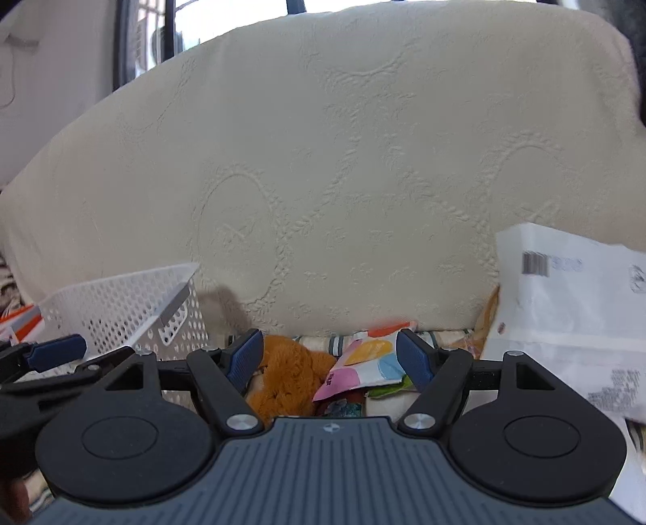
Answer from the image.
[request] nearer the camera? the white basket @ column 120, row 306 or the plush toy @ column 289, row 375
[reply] The plush toy
